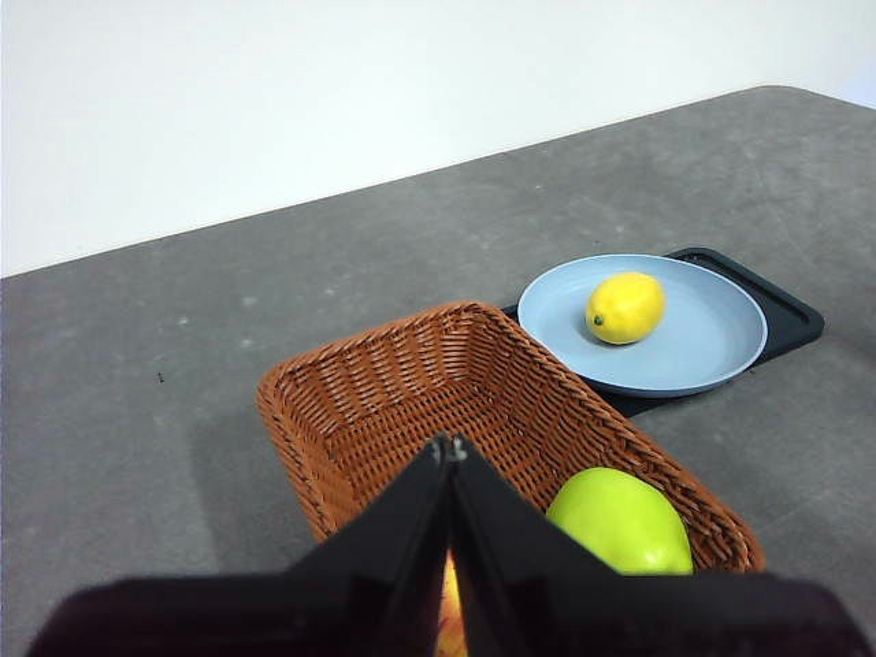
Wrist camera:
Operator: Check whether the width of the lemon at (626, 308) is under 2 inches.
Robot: No.
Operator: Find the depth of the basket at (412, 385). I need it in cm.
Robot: 49.3 centimetres.
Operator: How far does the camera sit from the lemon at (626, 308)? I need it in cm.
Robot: 50.1 centimetres.
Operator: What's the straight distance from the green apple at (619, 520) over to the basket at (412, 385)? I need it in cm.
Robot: 22.5 centimetres.
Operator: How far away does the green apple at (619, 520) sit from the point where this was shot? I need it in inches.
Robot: 12.0 inches.
